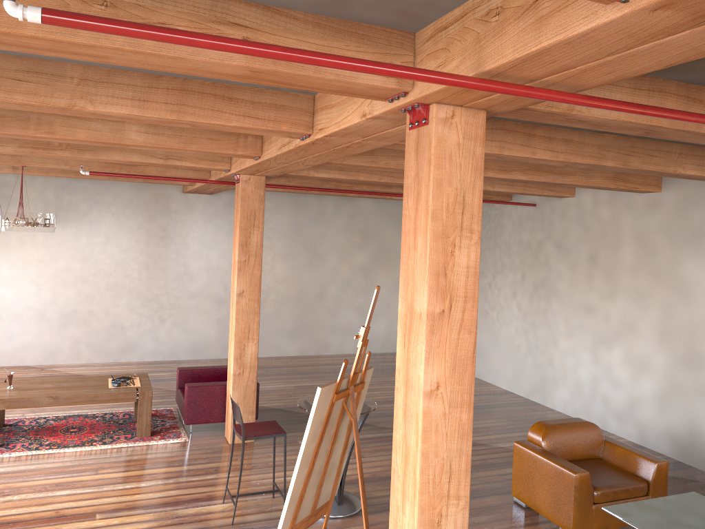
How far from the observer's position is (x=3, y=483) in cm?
567

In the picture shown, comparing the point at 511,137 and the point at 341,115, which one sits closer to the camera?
the point at 341,115

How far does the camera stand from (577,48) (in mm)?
1988

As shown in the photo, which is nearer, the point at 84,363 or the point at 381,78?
the point at 381,78

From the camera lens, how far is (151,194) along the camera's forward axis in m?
11.0

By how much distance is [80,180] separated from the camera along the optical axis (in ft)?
34.7

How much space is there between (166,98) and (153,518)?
11.5 feet

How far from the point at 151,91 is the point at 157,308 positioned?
7996 mm

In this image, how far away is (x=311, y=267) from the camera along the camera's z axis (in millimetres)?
12199

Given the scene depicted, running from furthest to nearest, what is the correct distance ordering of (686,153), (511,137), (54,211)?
(54,211)
(686,153)
(511,137)

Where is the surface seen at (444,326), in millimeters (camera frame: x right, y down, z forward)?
(438, 431, 2905)

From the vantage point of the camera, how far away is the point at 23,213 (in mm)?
7235

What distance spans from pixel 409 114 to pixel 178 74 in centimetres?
159

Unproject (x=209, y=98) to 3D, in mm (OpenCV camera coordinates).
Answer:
(-916, -881, 3912)

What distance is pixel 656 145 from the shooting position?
538 cm

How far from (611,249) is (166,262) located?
7491mm

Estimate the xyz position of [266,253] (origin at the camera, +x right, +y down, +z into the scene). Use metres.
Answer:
(-1.67, 0.33, 11.86)

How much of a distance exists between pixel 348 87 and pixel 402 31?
355mm

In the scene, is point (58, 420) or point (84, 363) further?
point (84, 363)

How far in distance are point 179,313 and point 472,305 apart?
917 centimetres

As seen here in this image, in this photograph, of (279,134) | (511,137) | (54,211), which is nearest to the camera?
(279,134)

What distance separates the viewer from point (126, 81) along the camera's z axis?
12.2ft

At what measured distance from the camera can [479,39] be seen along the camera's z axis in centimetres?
233
